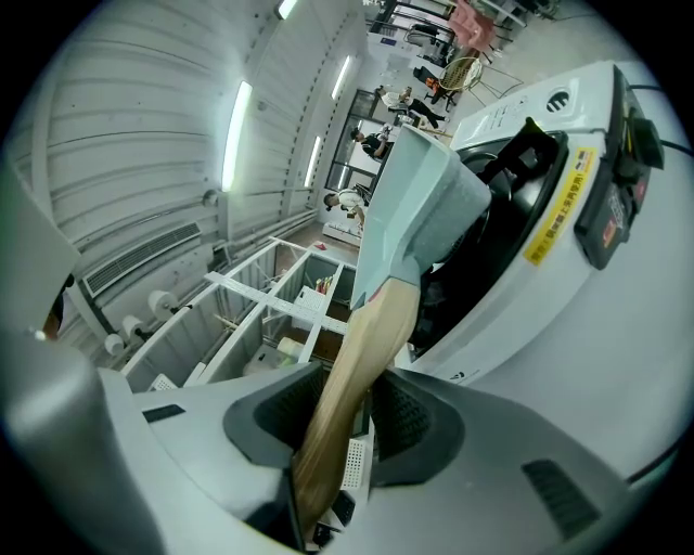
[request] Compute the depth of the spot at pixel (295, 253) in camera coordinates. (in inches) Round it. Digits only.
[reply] 77
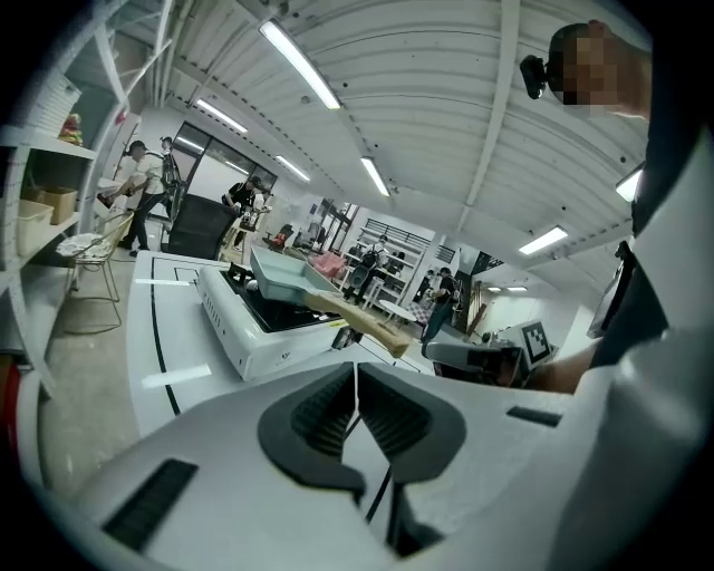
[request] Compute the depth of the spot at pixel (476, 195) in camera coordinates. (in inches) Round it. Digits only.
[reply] 88
